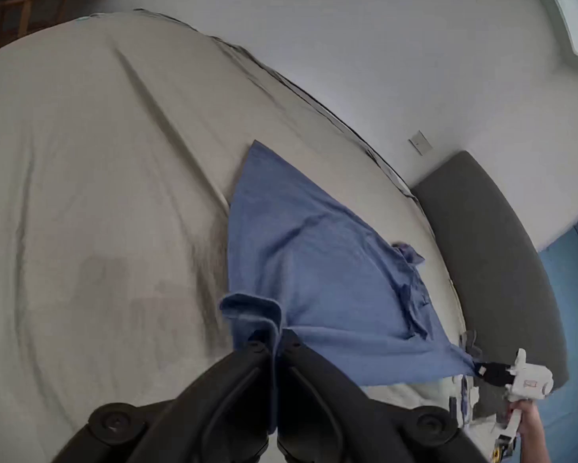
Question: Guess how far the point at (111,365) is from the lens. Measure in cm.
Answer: 12.9 centimetres

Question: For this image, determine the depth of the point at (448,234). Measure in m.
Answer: 1.106 metres

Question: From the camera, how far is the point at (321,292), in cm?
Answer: 30.5 centimetres

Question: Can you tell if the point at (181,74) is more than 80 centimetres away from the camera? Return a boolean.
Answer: False

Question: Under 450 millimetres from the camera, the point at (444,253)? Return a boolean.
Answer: False

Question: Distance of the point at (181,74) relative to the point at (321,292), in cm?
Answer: 57.3 centimetres

